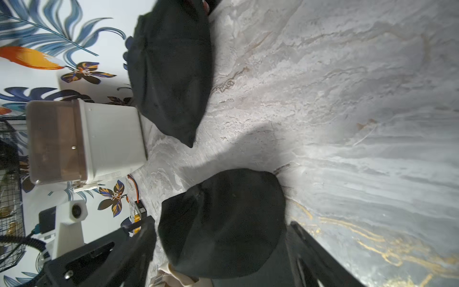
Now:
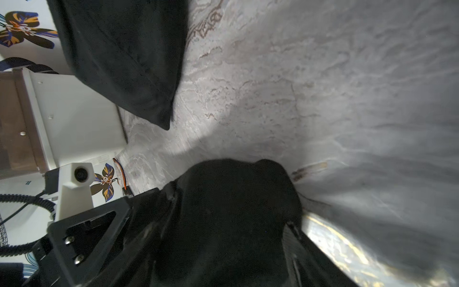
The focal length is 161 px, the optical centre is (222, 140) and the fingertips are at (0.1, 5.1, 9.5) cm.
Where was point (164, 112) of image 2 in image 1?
[192, 135]
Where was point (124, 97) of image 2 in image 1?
[169, 125]
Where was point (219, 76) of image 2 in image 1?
[231, 114]
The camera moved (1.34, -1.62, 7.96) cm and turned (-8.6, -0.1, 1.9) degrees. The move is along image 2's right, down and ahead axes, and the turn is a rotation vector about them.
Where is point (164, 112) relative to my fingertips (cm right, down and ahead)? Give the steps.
Same point in image 1: (192, 135)
Lens distortion: small
With the camera's turn undone = (192, 135) rotated by (8.6, 0.1, -1.9) degrees = (191, 112)
Disparity in x = 191 - 164 = 27 px
Pixels from centre = 191 - 222 = -31 px
Depth = (focal length · move right - pixels from centre · move ahead) / disparity = (161 · 1.34 - (-31) · 7.96) / 27 = (215.74 - (-246.76)) / 27 = 462.5 / 27 = 17.1 cm
Right of the camera ≈ -6.2 cm
Down from the camera ≈ -2.7 cm
From the fingertips = (right, down, depth) - fingertips = (-6.2, -2.7, 17.1) - (0.1, 5.1, 9.5) = (-6.3, -7.8, 7.6) cm
Would closing now pinch that exact spot? no
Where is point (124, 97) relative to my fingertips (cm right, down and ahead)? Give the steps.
Same point in image 1: (169, 125)
Lens distortion: small
With the camera's turn undone = (169, 125) rotated by (8.6, 0.1, -1.9) degrees = (167, 102)
Disparity in x = 167 - 124 = 43 px
Pixels from centre = 167 - 222 = -55 px
Depth = (focal length · move right - pixels from centre · move ahead) / disparity = (161 · 1.34 - (-55) · 7.96) / 43 = (215.74 - (-437.8)) / 43 = 653.54 / 43 = 15.2 cm
Right of the camera ≈ -9.3 cm
Down from the camera ≈ -3.8 cm
From the fingertips = (right, down, depth) - fingertips = (-9.3, -3.8, 15.2) - (0.1, 5.1, 9.5) = (-9.4, -8.9, 5.7) cm
Would closing now pinch that exact spot? no
